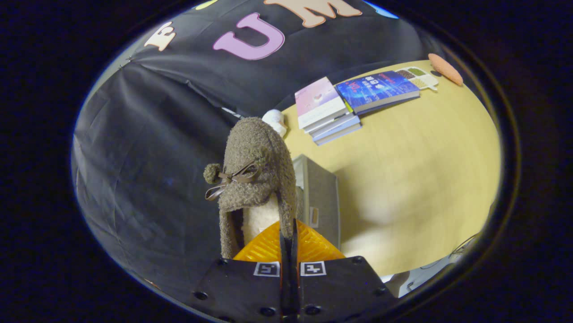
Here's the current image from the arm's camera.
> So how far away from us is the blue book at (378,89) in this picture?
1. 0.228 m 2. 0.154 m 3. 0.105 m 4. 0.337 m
4
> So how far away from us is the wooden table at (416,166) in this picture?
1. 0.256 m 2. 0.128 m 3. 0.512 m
1
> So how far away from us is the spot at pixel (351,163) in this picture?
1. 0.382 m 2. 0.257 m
1
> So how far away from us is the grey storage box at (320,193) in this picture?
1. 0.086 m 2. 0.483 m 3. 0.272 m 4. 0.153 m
3
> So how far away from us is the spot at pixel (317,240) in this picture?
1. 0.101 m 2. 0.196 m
1
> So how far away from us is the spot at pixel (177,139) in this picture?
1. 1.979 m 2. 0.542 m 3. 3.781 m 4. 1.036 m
2
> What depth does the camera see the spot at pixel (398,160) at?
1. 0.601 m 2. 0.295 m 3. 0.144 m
2
